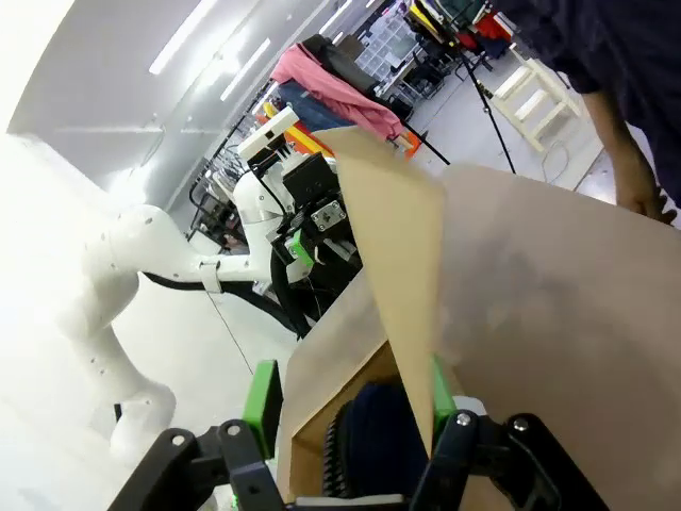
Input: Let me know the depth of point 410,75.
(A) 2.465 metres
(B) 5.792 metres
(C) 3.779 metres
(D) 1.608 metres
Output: (B)
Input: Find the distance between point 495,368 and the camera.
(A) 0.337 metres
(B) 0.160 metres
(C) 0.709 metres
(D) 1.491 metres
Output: (A)
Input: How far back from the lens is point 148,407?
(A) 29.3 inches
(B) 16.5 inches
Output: (A)
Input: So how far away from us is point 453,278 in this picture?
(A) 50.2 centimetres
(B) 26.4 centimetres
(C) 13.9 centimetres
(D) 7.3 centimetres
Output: (A)
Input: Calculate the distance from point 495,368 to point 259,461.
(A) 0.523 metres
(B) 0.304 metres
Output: (B)
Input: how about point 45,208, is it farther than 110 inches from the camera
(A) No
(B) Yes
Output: (A)
